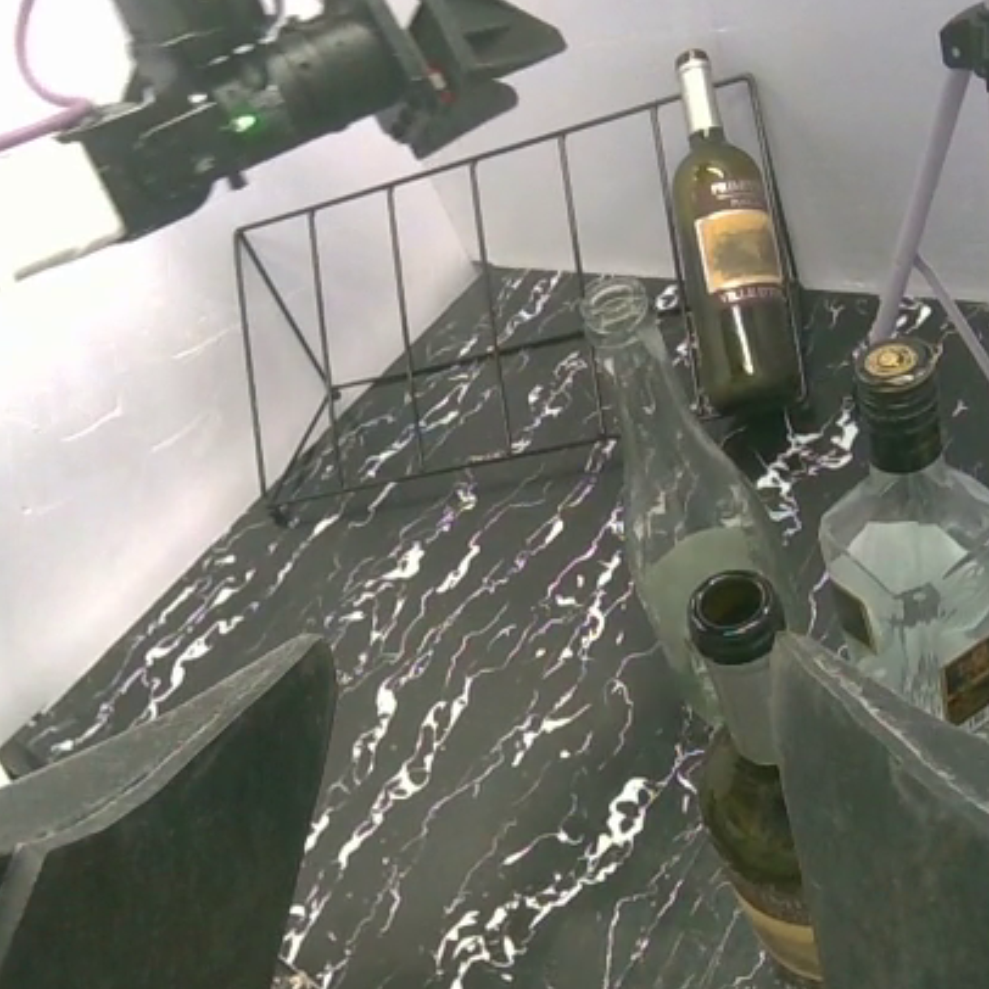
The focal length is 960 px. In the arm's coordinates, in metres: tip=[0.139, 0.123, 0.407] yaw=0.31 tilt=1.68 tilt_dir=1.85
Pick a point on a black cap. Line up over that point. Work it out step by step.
Black cap: pixel (734, 612)
Spot straight below the gripper: below the image
Error right in the image ~ 0.017 m
Error up in the image ~ 0.100 m
Image right, in the arm's axes = (cos(yaw), sin(yaw)) = (cos(0.31), sin(0.31)) = (0.952, 0.305)
Image up, in the arm's axes = (-sin(yaw), cos(yaw)) = (-0.305, 0.952)
Move = error right * image right + error up * image up = 0.017 * (0.952, 0.305) + 0.100 * (-0.305, 0.952) = (-0.014, 0.100) m
Target = tip + move = (0.139, 0.123) + (-0.014, 0.100) = (0.125, 0.223) m
Distance to move = sqrt((-0.014)**2 + 0.100**2) = 0.101 m
Lined up before the move (within 0.02 m)? 0.101 >= 0.02, so no
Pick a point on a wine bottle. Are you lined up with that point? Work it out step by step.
Wine bottle: pixel (695, 520)
Spot straight below the gripper: below the image
Error right in the image ~ -0.005 m
Error up in the image ~ 0.253 m
Image right, in the arm's axes = (cos(yaw), sin(yaw)) = (cos(0.31), sin(0.31)) = (0.952, 0.305)
Image up, in the arm's axes = (-sin(yaw), cos(yaw)) = (-0.305, 0.952)
Move = error right * image right + error up * image up = -0.005 * (0.952, 0.305) + 0.253 * (-0.305, 0.952) = (-0.082, 0.239) m
Target = tip + move = (0.139, 0.123) + (-0.082, 0.239) = (0.057, 0.362) m
Distance to move = sqrt((-0.082)**2 + 0.239**2) = 0.253 m
Lined up (within 0.02 m)? 0.253 >= 0.02, so no
